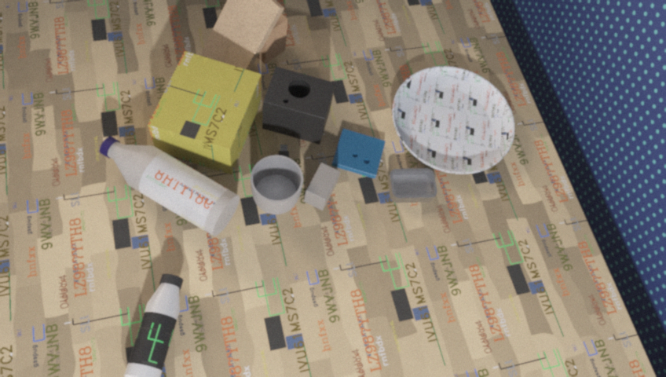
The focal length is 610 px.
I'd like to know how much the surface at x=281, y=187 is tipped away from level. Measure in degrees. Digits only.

0

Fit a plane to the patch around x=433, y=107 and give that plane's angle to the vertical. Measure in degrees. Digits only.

90

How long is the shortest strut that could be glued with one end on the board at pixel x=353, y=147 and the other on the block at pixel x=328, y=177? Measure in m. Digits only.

0.023

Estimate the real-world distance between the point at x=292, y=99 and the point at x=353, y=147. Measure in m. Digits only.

0.129

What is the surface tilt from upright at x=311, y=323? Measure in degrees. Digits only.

90

